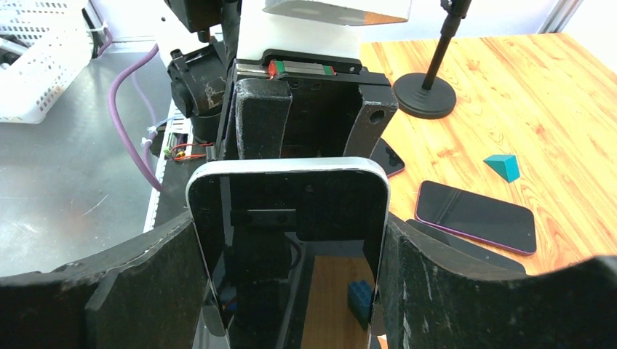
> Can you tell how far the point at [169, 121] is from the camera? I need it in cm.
51.4cm.
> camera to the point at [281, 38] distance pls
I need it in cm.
13.4cm.
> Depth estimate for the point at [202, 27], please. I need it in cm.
23.1cm.
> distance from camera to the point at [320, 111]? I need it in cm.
15.4cm.
